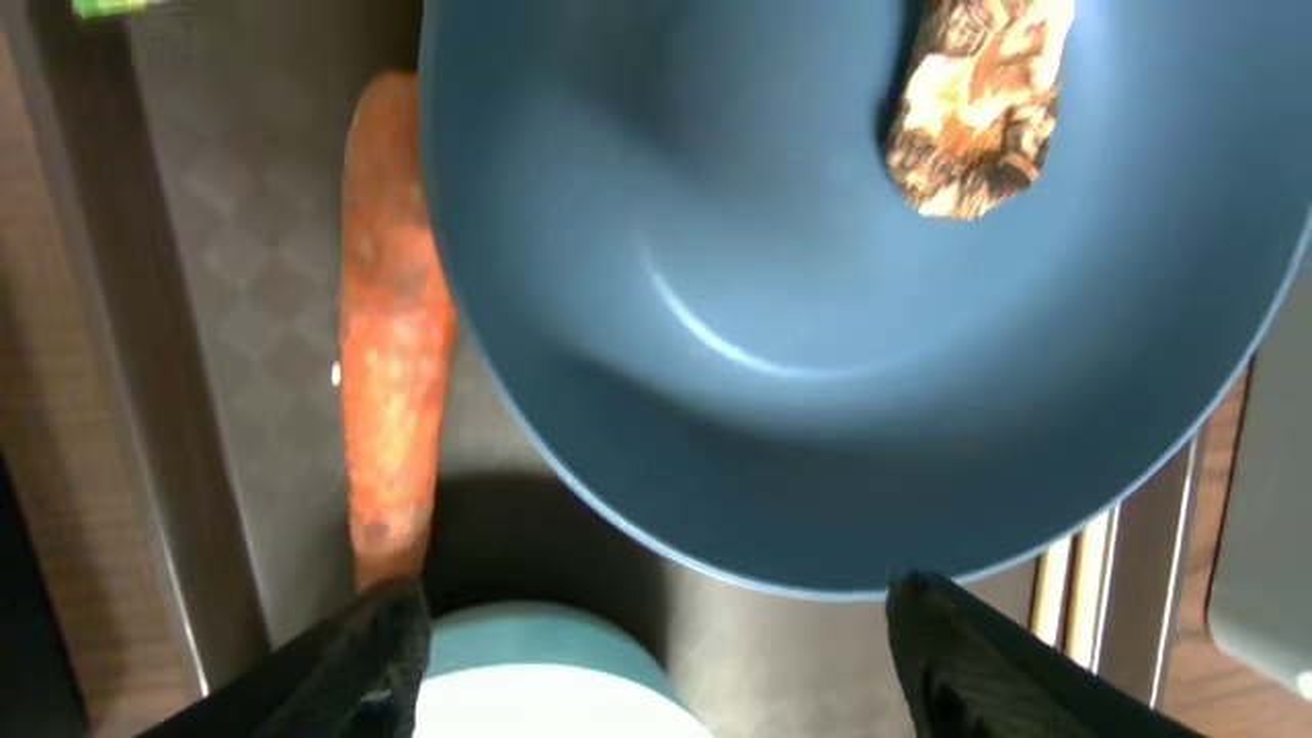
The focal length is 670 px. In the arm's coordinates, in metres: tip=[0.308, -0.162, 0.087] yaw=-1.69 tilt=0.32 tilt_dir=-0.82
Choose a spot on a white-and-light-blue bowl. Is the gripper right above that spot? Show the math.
White-and-light-blue bowl: pixel (546, 677)
Spot straight below the gripper: (607, 477)
Error right in the image ≈ -0.014 m
Error up in the image ≈ -0.049 m
Image right, in the arm's axes = (cos(yaw), sin(yaw)) = (cos(-1.69), sin(-1.69)) = (-0.119, -0.993)
Image up, in the arm's axes = (-sin(yaw), cos(yaw)) = (0.993, -0.119)
Move = error right × image right + error up × image up = -0.014 × (-0.119, -0.993) + (-0.049) × (0.993, -0.119) = (-0.047, 0.020) m
New position = tip + move = (0.308, -0.162) + (-0.047, 0.020) = (0.261, -0.142) m
Distance to move = √((-0.047)² + 0.020²) = 0.051 m
Lined up (within 0.02 m)? 0.051 ≥ 0.02, so no
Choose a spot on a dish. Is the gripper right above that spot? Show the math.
Dish: pixel (823, 288)
Spot straight below the gripper: (607, 477)
Error right in the image ≈ 0.066 m
Error up in the image ≈ 0.036 m
Image right, in the arm's axes = (cos(yaw), sin(yaw)) = (cos(-1.69), sin(-1.69)) = (-0.119, -0.993)
Image up, in the arm's axes = (-sin(yaw), cos(yaw)) = (0.993, -0.119)
Move = error right × image right + error up × image up = 0.066 × (-0.119, -0.993) + 0.036 × (0.993, -0.119) = (0.028, -0.070) m
New position = tip + move = (0.308, -0.162) + (0.028, -0.070) = (0.336, -0.232) m
Distance to move = √(0.028² + (-0.070)²) = 0.075 m
Lined up (within 0.02 m)? 0.075 ≥ 0.02, so no
